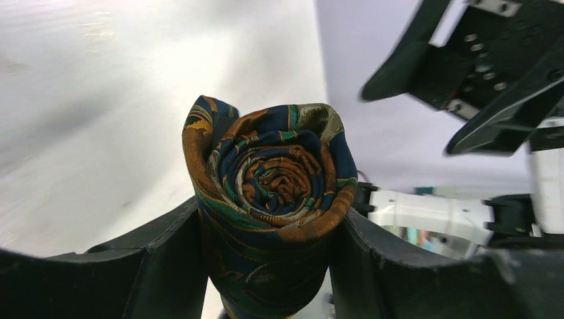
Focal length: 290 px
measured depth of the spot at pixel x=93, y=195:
220 mm
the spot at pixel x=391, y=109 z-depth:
751 mm
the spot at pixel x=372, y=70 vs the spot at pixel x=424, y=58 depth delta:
452 mm
